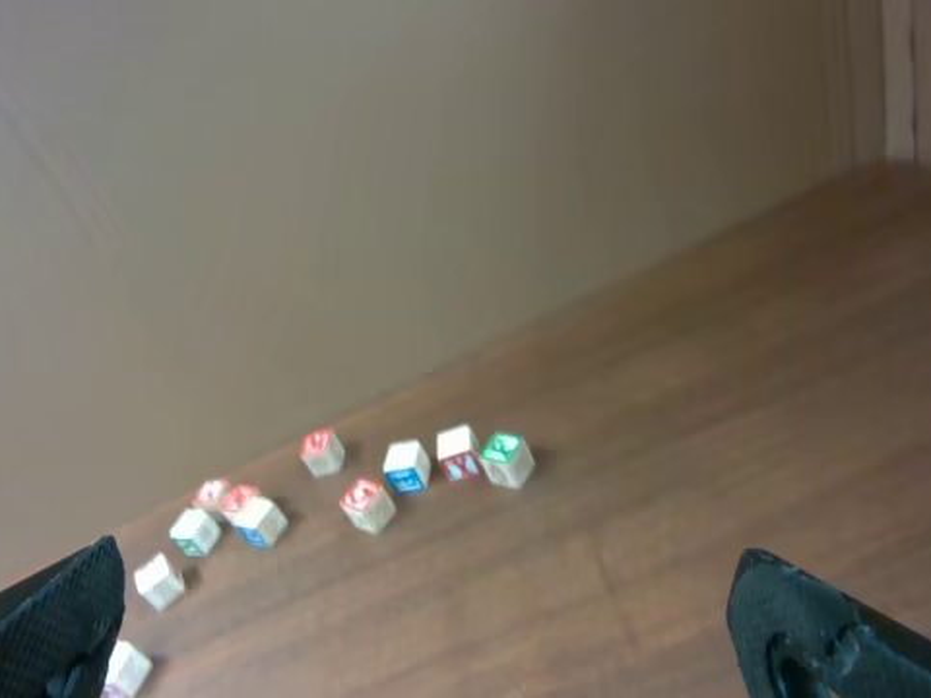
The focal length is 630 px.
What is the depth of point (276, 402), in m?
0.68
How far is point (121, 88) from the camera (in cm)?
51.7
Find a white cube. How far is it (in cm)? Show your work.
Location: (365, 503)
Opposite edges: (351, 488), (387, 524)
Apparent span = sqrt((387 - 351)^2 + (524 - 488)^2) = 51 px
Physical span: about 4.2 cm
Distance from the camera = focal length * physical span / apparent span = 630 * 4.2 / 51 = 51.9 cm
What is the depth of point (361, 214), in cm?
60.1
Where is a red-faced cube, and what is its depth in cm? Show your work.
Location: (456, 439)
Opposite edges: (455, 428), (460, 480)
Apparent span = sqrt((460 - 455)^2 + (480 - 428)^2) = 52 px
Physical span: about 4.4 cm
Distance from the camera = focal length * physical span / apparent span = 630 * 4.4 / 52 = 53.3 cm
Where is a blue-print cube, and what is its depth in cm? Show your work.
Location: (408, 466)
Opposite edges: (407, 441), (407, 493)
Apparent span = 493 - 441 = 52 px
Physical span: about 4.5 cm
Distance from the camera = focal length * physical span / apparent span = 630 * 4.5 / 52 = 54.5 cm
